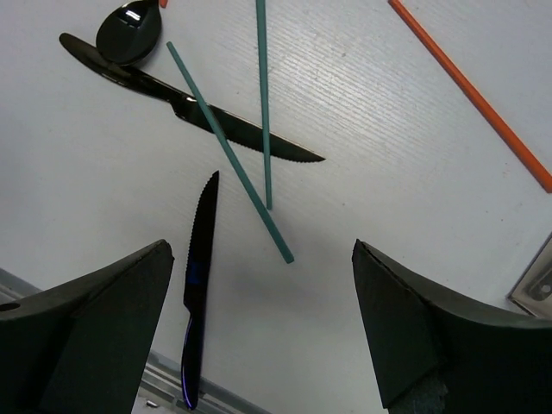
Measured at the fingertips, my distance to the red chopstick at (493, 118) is 209 millimeters.
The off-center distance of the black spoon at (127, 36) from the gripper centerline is 102 millimeters to the left.
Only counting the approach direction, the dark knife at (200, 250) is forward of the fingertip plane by 69 millimeters.
